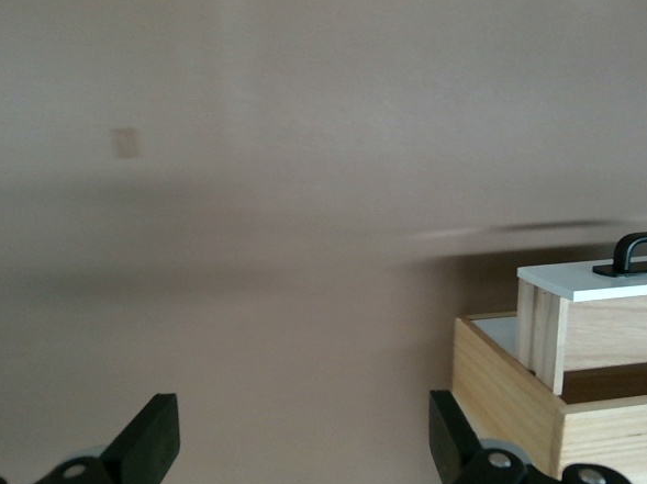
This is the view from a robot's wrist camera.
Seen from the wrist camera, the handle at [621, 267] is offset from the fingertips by 26.7 cm to the right.
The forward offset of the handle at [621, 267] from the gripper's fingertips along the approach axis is 21.5 cm.
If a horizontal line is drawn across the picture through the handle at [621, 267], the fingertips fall below it.
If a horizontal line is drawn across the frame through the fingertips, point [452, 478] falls below it.
